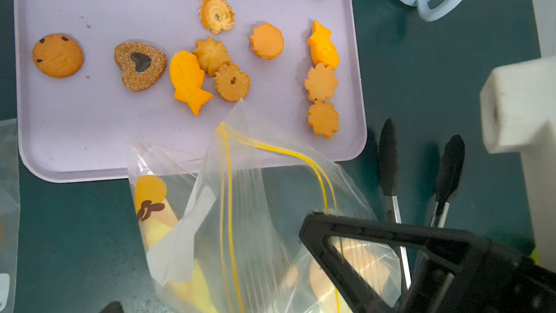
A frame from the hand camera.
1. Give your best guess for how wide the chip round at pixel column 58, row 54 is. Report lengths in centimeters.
Looks like 4.4 cm.
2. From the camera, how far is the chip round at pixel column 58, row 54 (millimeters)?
The chip round at pixel column 58, row 54 sits about 258 mm away.
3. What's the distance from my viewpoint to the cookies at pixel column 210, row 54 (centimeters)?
Approximately 29.2 cm.
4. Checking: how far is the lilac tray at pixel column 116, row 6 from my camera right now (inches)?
It's roughly 11.1 in from the lens.
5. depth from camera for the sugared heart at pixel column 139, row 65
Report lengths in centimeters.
Close to 27.6 cm.
